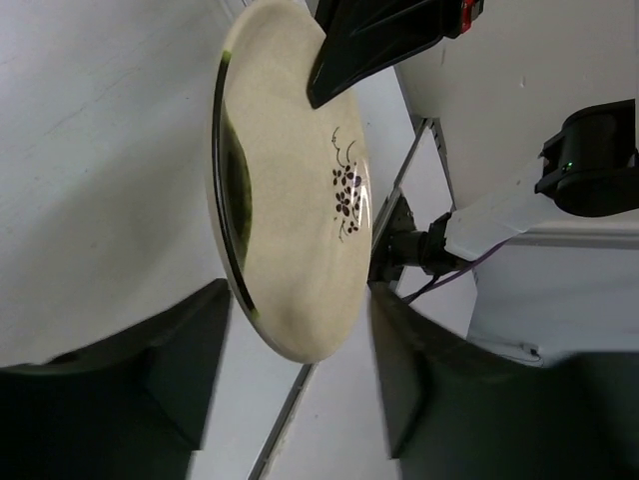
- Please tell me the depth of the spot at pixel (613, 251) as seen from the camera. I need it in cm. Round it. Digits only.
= 93
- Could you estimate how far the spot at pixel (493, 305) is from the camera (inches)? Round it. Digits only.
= 56
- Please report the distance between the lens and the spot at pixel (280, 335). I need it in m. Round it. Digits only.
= 0.15
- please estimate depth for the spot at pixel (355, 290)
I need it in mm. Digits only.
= 223
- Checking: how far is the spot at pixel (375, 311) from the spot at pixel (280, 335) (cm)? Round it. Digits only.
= 4
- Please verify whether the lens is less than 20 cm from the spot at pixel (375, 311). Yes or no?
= yes
